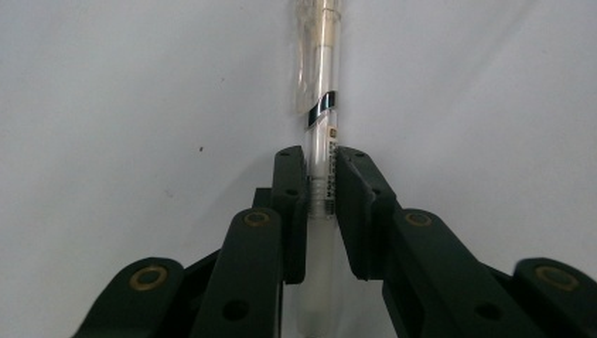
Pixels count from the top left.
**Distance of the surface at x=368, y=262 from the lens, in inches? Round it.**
It's roughly 3 in from the lens.

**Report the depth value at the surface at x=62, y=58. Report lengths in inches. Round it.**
About 5 in.

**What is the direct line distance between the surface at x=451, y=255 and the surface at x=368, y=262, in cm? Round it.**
My estimate is 2 cm.

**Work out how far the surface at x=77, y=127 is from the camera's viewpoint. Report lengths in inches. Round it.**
5 in or so.

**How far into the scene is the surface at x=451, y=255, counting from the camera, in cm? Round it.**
Close to 6 cm.

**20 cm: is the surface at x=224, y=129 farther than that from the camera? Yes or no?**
No.

